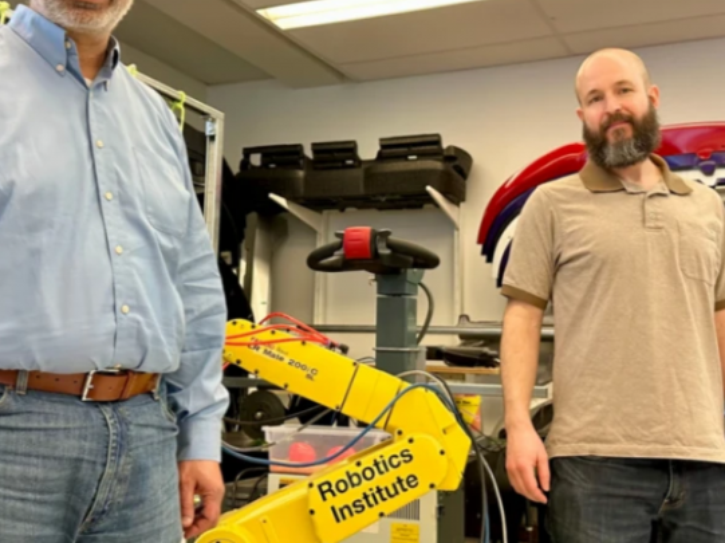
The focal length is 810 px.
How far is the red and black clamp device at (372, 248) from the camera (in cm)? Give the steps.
Endpoints: (307, 255), (439, 262)
Physical size ≈ 35.1 cm
Apparent size = sqrt((439 - 307)^2 + (262 - 255)^2) = 132 px
Distance from the camera = focal length * physical size / apparent size = 810 * 35.1 / 132 = 215.4 cm
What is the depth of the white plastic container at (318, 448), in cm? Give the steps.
Endpoints: (263, 432), (389, 437)
Physical size ≈ 37.2 cm
Apparent size = sqrt((389 - 263)^2 + (437 - 432)^2) = 126 px
Distance from the camera = focal length * physical size / apparent size = 810 * 37.2 / 126 = 239.1 cm
